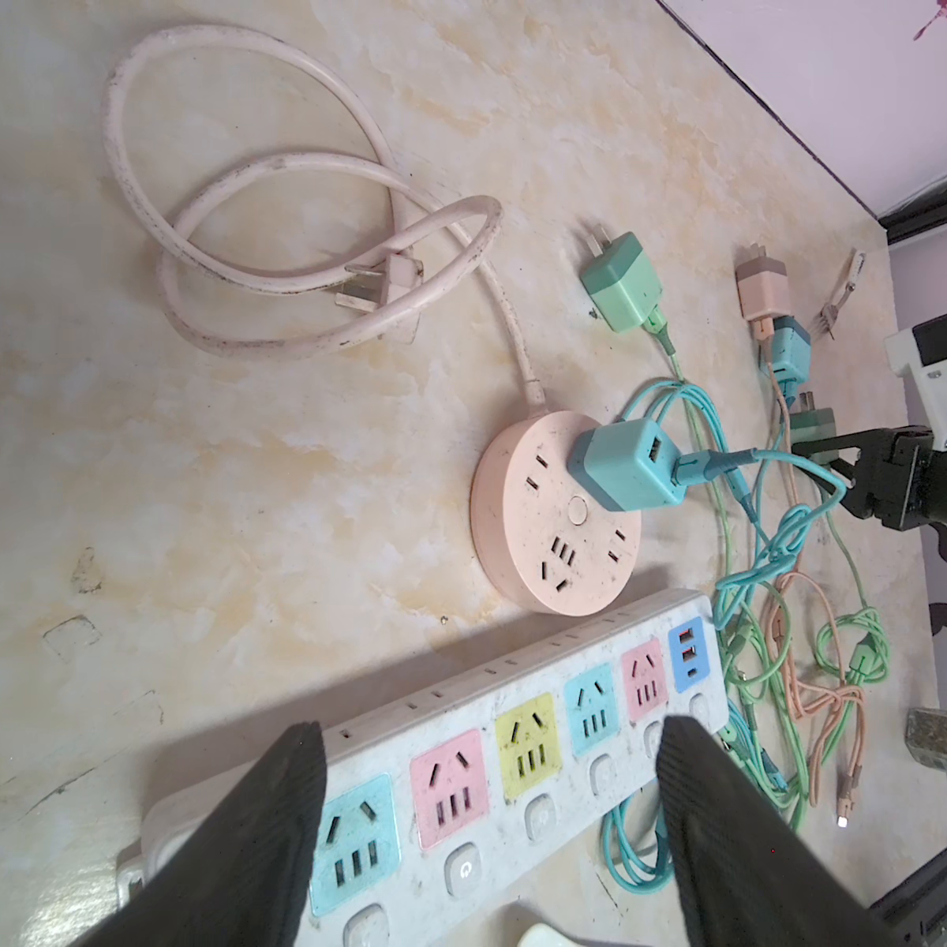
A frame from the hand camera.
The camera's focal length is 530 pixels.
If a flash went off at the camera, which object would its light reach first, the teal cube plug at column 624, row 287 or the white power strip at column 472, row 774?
the white power strip
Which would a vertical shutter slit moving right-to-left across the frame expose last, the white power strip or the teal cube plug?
the white power strip
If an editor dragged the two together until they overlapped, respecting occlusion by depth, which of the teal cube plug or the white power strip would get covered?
the teal cube plug
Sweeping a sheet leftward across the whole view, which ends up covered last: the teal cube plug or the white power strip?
the white power strip
